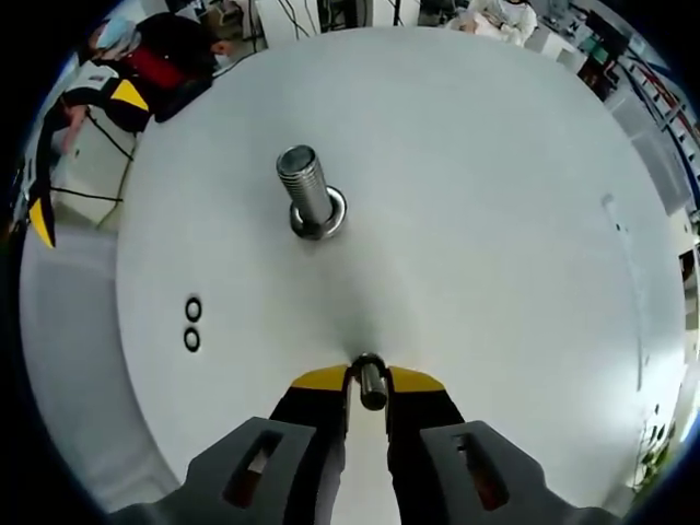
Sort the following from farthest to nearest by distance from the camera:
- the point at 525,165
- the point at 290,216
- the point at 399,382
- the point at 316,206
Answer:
1. the point at 525,165
2. the point at 290,216
3. the point at 316,206
4. the point at 399,382

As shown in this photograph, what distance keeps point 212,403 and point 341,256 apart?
14.8cm

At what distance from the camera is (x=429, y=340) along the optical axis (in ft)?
0.443

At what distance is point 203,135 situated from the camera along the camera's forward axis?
187 mm

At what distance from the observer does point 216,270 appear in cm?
15.0

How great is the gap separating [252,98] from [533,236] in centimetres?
32.0

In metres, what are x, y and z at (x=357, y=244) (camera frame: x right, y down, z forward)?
(-0.001, -0.015, 0.150)

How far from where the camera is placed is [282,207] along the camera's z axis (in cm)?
15.9

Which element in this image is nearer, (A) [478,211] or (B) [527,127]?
(A) [478,211]

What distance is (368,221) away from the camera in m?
0.154

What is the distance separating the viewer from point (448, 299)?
0.141m

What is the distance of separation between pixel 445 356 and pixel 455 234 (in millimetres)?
82

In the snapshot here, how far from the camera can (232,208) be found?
161 mm

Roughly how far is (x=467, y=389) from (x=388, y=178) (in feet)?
0.520

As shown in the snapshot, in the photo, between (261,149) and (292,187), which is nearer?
(292,187)

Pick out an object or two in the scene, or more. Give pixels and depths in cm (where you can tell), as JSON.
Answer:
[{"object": "small metal bolt", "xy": [373, 385]}, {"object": "large bolt", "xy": [307, 188], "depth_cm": 9.9}]

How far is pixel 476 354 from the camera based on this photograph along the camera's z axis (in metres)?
0.131

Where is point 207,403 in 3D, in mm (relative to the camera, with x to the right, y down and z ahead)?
(-115, 103, 127)
